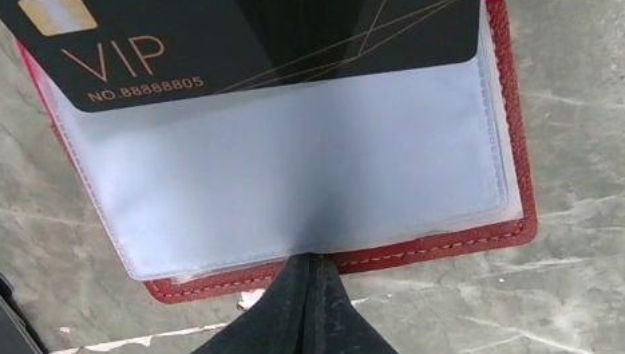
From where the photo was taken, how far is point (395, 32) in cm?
10.9

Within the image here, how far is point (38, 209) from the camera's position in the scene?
158 mm

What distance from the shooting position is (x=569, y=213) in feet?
0.45

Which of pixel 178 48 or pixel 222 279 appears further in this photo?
pixel 222 279

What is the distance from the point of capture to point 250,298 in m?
0.16

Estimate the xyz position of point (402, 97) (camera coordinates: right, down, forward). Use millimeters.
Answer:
(19, -16, 119)

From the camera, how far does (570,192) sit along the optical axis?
0.436 ft

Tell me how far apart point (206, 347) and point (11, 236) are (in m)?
0.10

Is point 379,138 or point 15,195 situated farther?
point 15,195

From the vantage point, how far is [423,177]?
0.415ft

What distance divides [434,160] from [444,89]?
16mm

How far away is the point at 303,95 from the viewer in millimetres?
121

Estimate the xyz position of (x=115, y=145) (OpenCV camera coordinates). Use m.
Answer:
(-0.044, -0.007, 0.132)

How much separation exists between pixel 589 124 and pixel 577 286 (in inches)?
1.75

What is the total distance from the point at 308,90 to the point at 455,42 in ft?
0.10

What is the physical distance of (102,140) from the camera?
0.433 ft

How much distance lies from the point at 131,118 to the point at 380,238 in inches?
2.45

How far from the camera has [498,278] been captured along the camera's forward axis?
0.15 meters

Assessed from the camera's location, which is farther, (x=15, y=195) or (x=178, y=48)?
(x=15, y=195)

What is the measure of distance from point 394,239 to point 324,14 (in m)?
0.06

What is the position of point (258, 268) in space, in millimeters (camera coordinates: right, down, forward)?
(-13, 23, 147)
